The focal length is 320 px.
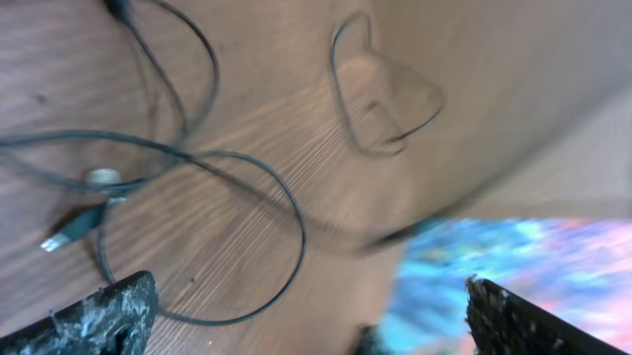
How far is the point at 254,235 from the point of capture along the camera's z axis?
303 mm

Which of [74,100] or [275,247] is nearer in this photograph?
[74,100]

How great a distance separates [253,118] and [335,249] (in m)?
0.215

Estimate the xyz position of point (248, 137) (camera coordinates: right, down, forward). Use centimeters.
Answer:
(-6.5, -3.8, 30.5)

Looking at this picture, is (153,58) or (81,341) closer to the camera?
(81,341)

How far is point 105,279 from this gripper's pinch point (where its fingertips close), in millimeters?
159

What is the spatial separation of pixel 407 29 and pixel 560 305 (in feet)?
2.503

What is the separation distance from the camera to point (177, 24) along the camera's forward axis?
246mm

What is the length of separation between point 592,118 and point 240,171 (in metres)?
0.658

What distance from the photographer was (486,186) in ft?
2.384

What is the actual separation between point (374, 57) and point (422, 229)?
1.521 ft

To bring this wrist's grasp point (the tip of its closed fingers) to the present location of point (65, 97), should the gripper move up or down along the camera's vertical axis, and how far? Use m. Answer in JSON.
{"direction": "up", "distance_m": 0.079}

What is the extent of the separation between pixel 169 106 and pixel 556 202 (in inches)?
30.45

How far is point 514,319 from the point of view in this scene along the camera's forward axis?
73 millimetres

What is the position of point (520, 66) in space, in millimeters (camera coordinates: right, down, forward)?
(382, -209, 595)

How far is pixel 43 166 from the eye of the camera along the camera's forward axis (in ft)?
0.552

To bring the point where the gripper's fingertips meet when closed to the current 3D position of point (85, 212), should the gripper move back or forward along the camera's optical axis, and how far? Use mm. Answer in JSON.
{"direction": "forward", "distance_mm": 88}

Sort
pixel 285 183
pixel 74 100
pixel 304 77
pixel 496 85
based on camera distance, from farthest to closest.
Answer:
pixel 496 85, pixel 304 77, pixel 285 183, pixel 74 100

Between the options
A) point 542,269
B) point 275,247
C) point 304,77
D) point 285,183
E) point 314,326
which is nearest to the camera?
point 275,247

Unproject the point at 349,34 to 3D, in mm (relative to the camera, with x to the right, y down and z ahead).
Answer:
(53, -239, 531)

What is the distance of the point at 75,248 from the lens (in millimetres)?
177

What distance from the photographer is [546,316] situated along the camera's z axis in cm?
6.7

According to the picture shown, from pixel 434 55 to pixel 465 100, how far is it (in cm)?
11.1

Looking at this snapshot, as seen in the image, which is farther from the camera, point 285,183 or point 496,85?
point 496,85

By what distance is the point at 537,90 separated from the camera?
60.2cm

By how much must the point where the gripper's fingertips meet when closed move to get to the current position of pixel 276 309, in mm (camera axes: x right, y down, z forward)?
(-39, 98, 226)

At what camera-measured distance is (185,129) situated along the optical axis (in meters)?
0.246
